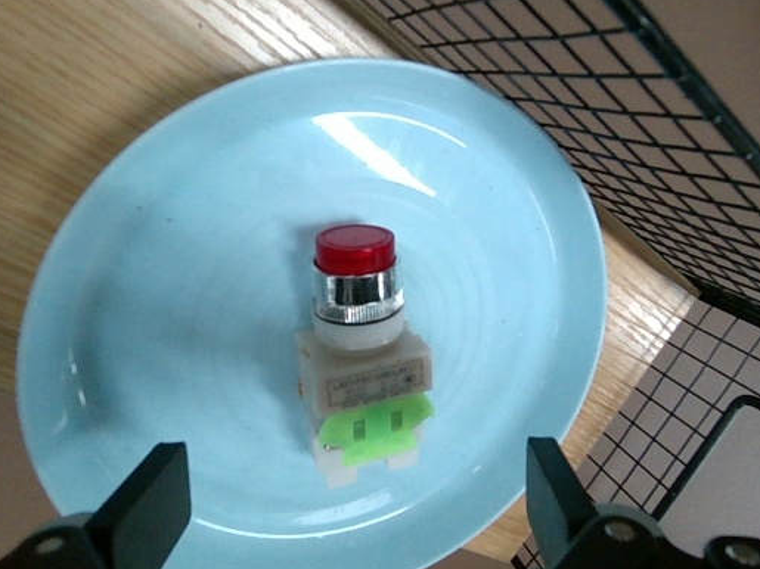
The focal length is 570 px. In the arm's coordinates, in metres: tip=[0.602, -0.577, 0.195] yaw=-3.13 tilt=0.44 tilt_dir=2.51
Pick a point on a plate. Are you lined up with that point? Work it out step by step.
Plate: at (188, 260)
Spot straight below the gripper: (354, 437)
Gap right in the picture ~ -0.039 m
Gap up in the picture ~ 0.051 m
Picture right, in the arm's axes = (cos(yaw), sin(yaw)) = (cos(-3.13), sin(-3.13)) = (-1.000, -0.012)
Picture up, in the arm's axes = (-sin(yaw), cos(yaw)) = (0.012, -1.000)
Move = gap right * picture right + gap up * picture up = -0.039 * (-1.000, -0.012) + 0.051 * (0.012, -1.000) = (0.040, -0.051) m
Target = tip + move = (0.602, -0.577) + (0.040, -0.051) = (0.642, -0.628) m
Distance to move = sqrt(0.040**2 + (-0.051)**2) = 0.065 m
Lined up (within 0.02 m)? 0.065 >= 0.02, so no
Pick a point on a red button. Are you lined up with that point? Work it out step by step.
Red button: at (356, 354)
Spot straight below the gripper: (354, 437)
Gap right in the picture ~ 0.003 m
Gap up in the picture ~ 0.024 m
Picture right, in the arm's axes = (cos(yaw), sin(yaw)) = (cos(-3.13), sin(-3.13)) = (-1.000, -0.012)
Picture up, in the arm's axes = (-sin(yaw), cos(yaw)) = (0.012, -1.000)
Move = gap right * picture right + gap up * picture up = 0.003 * (-1.000, -0.012) + 0.024 * (0.012, -1.000) = (-0.003, -0.024) m
Target = tip + move = (0.602, -0.577) + (-0.003, -0.024) = (0.599, -0.601) m
Distance to move = sqrt((-0.003)**2 + (-0.024)**2) = 0.024 m
Lined up (within 0.02 m)? 0.024 >= 0.02, so no
